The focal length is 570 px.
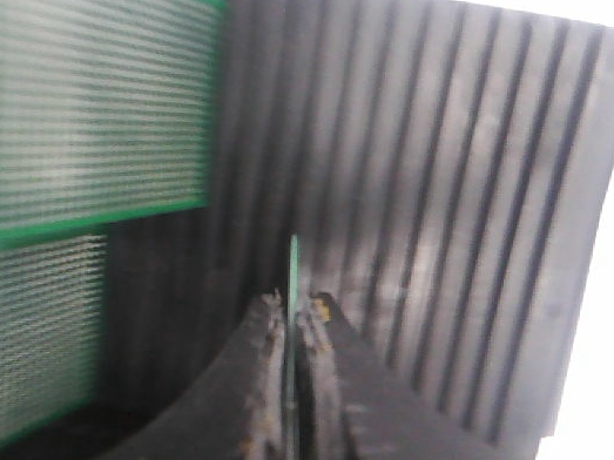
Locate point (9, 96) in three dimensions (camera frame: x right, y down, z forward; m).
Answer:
(-0.056, -0.025, 0.108)

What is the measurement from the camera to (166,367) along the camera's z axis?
0.191 m

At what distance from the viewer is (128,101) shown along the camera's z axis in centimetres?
13.4

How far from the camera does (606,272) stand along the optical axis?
0.207 meters

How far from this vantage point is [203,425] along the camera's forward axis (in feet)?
0.235

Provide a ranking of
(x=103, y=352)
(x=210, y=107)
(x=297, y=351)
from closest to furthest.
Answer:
(x=297, y=351) < (x=210, y=107) < (x=103, y=352)

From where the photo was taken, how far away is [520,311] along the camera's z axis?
0.181m

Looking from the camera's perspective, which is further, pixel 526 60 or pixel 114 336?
pixel 114 336

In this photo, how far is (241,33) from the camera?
167 mm

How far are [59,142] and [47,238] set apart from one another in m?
0.043

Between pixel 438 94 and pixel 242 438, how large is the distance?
129 millimetres

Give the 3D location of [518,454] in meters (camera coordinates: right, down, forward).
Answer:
(0.068, 0.072, 0.192)

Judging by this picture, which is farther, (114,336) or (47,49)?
(114,336)

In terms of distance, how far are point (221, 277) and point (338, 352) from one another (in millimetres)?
97

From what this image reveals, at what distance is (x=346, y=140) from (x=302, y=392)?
0.308 ft

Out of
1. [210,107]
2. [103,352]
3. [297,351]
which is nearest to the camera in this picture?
[297,351]

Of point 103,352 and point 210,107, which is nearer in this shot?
point 210,107

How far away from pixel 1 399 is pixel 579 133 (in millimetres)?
175

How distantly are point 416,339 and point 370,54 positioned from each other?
8.9 centimetres

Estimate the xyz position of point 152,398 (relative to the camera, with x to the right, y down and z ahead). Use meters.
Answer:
(-0.052, 0.056, 0.194)

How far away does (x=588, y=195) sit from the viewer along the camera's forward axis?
172 mm

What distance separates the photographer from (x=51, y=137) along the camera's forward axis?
0.117 meters

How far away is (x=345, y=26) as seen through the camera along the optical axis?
0.167 m
